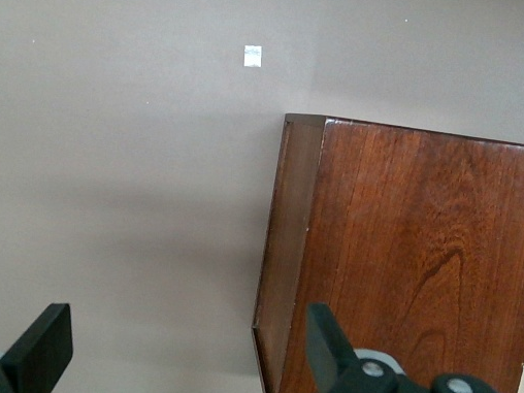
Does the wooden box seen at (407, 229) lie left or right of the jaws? The wooden box seen at (407, 229)? right.
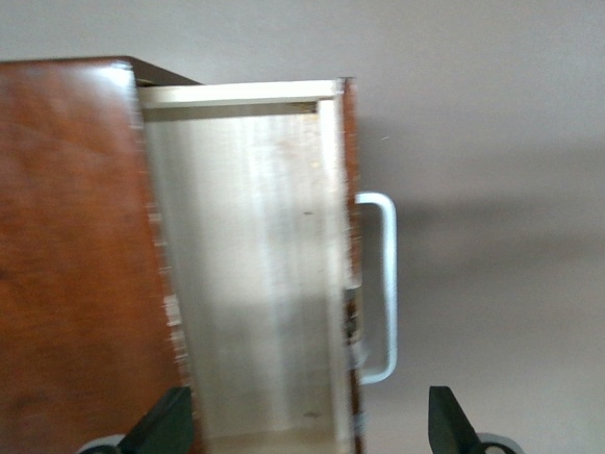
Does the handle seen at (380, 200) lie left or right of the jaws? The handle seen at (380, 200)? right.
